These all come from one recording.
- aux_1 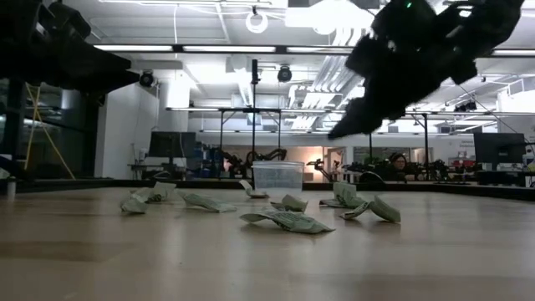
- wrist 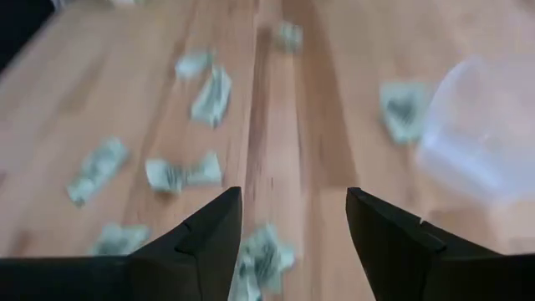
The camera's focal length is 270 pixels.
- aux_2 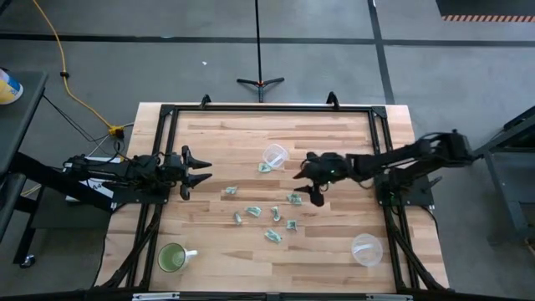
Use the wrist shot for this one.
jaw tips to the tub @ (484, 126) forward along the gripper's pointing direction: 117 millimetres
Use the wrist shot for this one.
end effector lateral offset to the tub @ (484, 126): right 163 millimetres
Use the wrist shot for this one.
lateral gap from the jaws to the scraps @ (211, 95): left 72 millimetres
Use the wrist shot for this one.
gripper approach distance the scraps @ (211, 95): 183 millimetres
